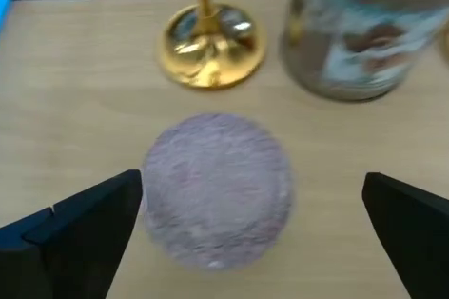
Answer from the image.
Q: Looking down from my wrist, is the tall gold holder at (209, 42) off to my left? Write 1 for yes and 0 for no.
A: 1
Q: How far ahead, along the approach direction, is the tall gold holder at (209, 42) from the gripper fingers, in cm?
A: around 8.9 centimeters
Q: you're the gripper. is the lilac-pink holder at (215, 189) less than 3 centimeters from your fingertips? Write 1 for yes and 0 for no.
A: 1
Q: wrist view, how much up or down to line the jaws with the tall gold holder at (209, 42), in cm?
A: up by 4.3 centimeters
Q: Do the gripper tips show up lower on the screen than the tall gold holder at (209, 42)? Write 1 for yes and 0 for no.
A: 1
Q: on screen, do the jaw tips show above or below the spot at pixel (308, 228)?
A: above
